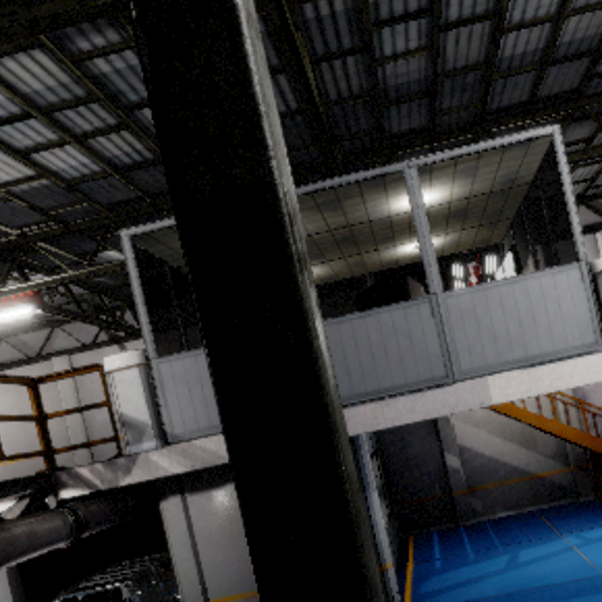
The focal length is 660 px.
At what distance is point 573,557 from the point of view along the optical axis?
519 inches

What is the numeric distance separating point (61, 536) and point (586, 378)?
694cm

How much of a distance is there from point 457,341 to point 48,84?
6374 mm

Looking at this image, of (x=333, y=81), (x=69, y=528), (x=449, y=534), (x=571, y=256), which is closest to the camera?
(x=69, y=528)

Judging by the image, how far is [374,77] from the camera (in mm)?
11102

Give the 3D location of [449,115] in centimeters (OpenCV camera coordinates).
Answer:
(284, -328, 1290)

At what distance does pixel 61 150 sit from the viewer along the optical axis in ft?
38.7

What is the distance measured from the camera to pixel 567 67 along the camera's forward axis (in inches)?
475

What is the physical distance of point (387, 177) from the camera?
942cm

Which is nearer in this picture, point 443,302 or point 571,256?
point 443,302

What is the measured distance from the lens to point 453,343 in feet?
28.6

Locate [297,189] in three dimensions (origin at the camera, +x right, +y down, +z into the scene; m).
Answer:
(0.03, -1.38, 9.42)

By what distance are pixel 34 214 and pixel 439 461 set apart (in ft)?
42.4

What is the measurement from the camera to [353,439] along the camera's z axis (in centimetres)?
1266

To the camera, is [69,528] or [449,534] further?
[449,534]

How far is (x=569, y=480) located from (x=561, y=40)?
13.2m

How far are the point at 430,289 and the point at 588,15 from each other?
16.8 feet

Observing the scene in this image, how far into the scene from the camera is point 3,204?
13400mm

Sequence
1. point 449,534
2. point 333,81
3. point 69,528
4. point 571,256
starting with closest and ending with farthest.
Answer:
1. point 69,528
2. point 333,81
3. point 449,534
4. point 571,256

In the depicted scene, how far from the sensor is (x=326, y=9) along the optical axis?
9369 millimetres

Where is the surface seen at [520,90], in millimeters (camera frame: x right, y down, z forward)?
(4054, -3679, 12590)

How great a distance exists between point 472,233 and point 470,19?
4347 millimetres
